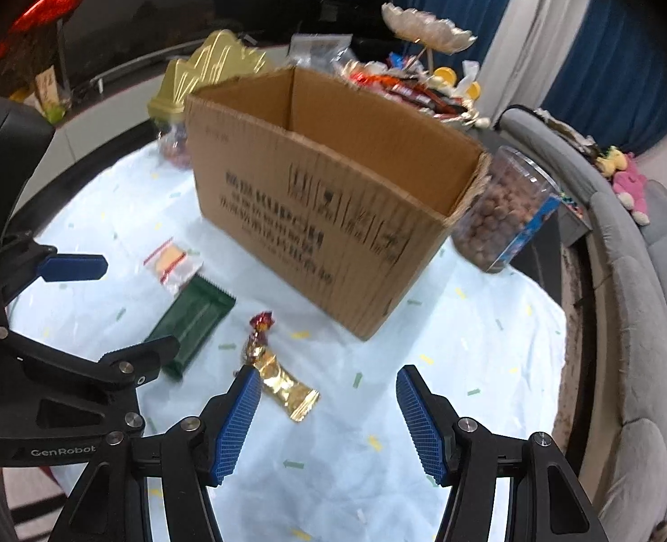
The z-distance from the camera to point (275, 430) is eighteen centimetres.
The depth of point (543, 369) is twenty-five centimetres.
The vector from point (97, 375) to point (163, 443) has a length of four centimetres.
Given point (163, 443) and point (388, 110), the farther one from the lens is point (388, 110).
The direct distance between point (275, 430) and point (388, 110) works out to thirty centimetres.
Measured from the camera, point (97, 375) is seven centimetres away.
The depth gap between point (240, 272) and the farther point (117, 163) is eight centimetres.
